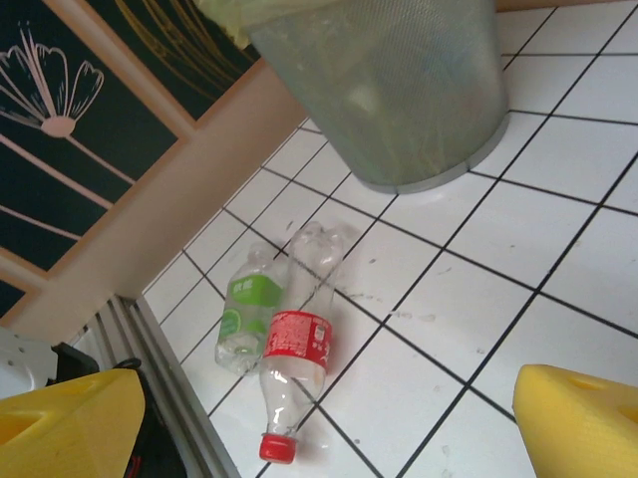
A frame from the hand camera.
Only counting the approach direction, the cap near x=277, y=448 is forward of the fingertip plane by 0.15 meters.
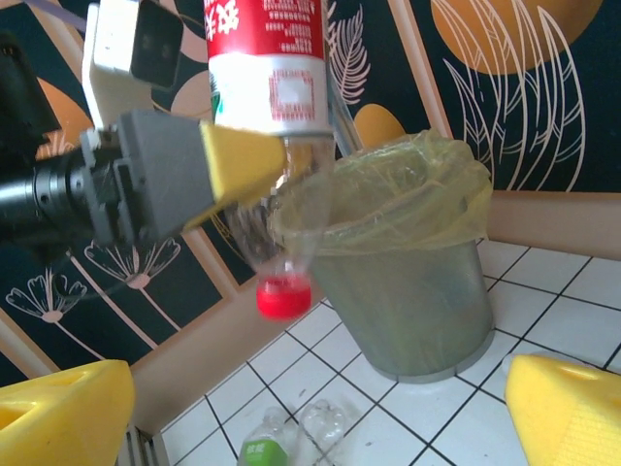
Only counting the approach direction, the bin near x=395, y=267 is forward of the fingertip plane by 0.31 meters.
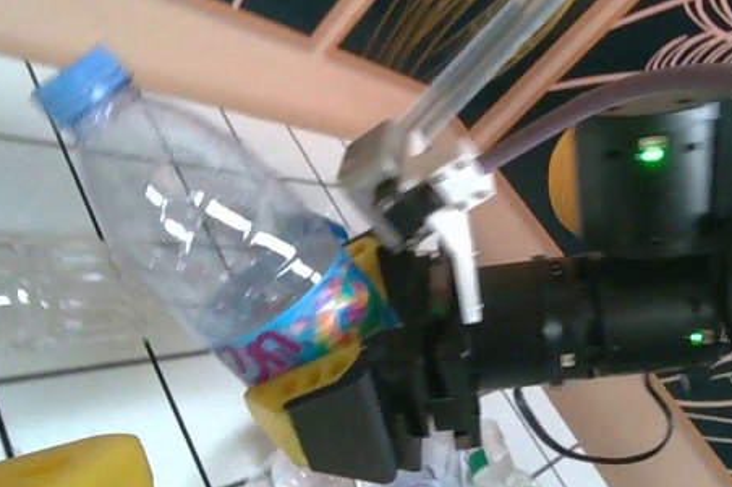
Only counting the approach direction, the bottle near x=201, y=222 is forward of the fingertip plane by 0.15 meters.
